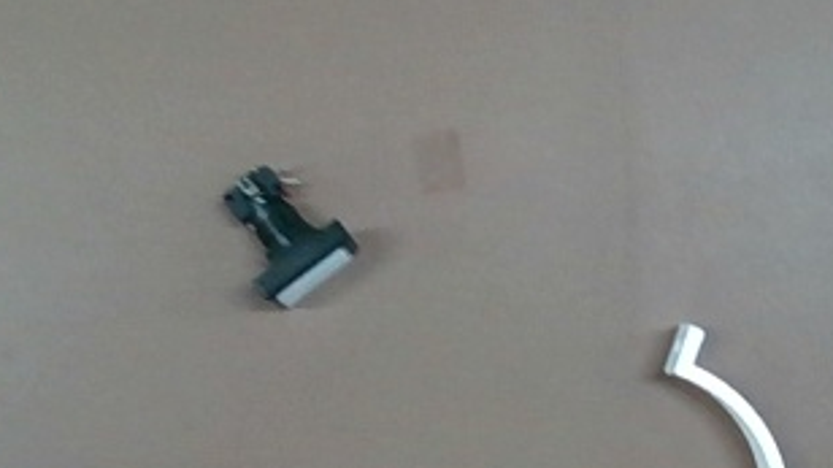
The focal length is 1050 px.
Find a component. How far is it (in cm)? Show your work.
Position in the image: (306, 255)
Edge pixels: (233, 189), (323, 279)
Span in pixels = √((323 − 233)² + (279 − 189)²) = 127 px
Actual span ≈ 6.3 cm
Depth = focal length × actual span / span in pixels = 1050 × 6.3 / 127 = 52.1 cm
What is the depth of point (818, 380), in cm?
53.2
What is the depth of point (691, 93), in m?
0.52
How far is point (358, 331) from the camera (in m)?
0.52
